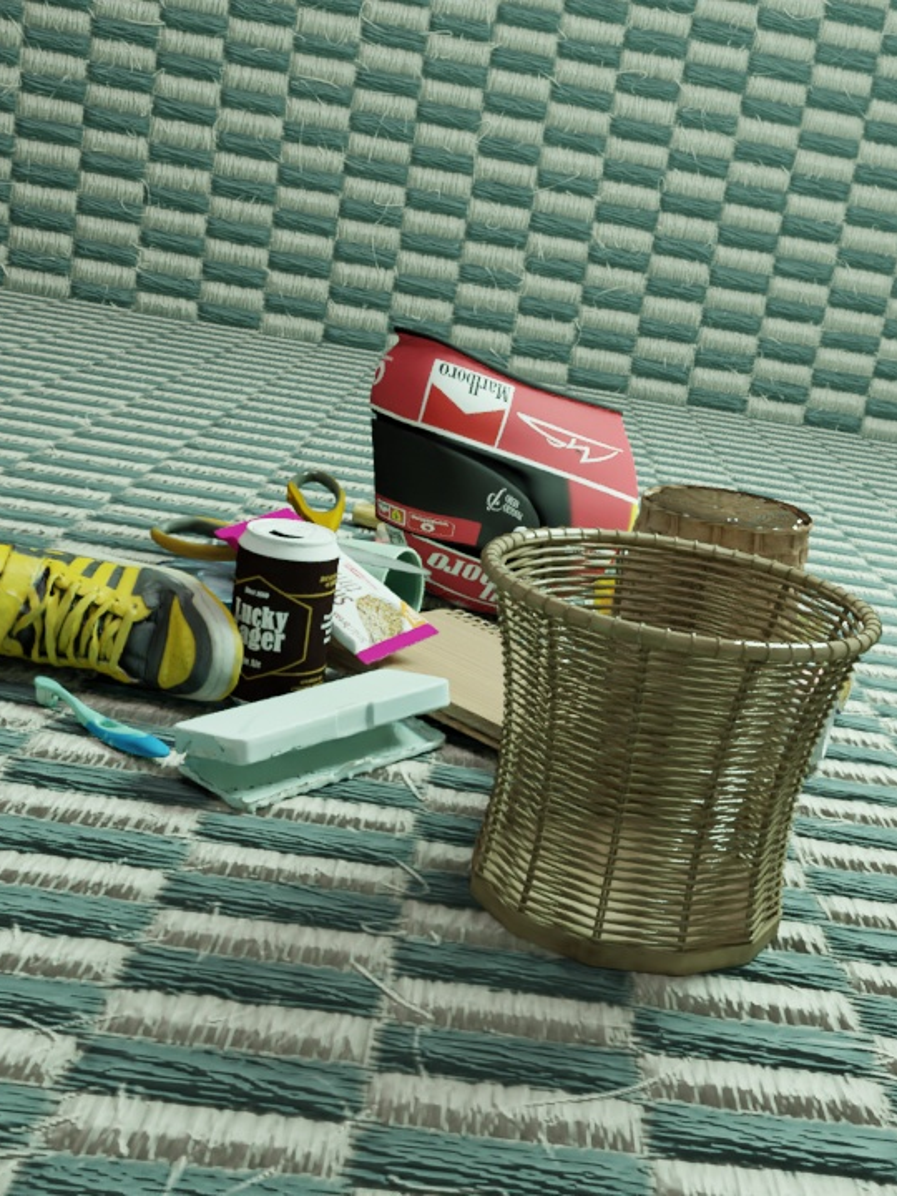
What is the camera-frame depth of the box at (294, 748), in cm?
101.0
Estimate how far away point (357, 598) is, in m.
1.158
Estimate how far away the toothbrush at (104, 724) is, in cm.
99.7
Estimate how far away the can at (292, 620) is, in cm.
109.1
